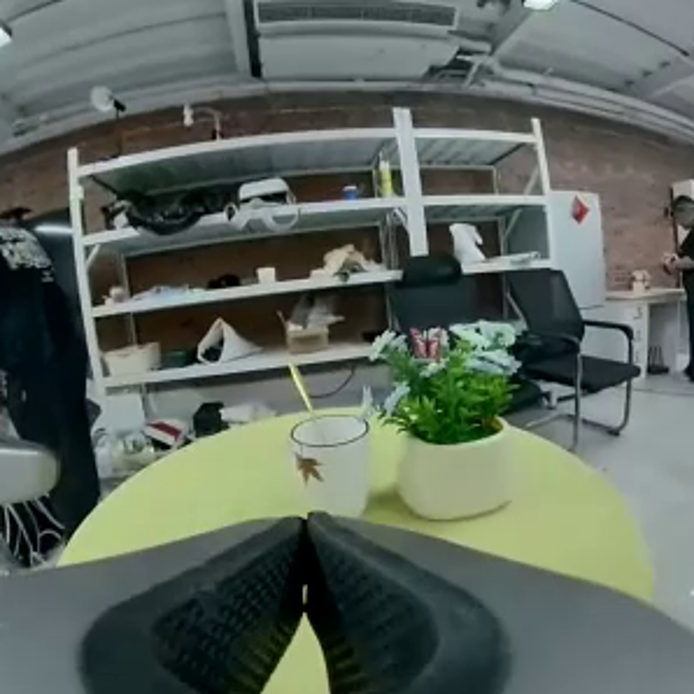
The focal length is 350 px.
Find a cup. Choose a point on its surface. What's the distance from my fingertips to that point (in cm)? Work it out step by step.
Where the fingertips would meet: at (282, 506), depth ≈ 10.7 cm
Cup: at (327, 462), depth ≈ 34.2 cm
Ahead = object depth − fingertip depth = 34.2 − 10.7 = 23.5 cm
Right of the fingertips ≈ 3.0 cm
Down from the fingertips ≈ 6.9 cm
Distance = √(ahead² + right² + down²) = √(23.5² + 3.0² + 6.9²) = 24.7 cm
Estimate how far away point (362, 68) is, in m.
2.394
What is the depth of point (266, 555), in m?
0.087
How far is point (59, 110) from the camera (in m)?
2.370
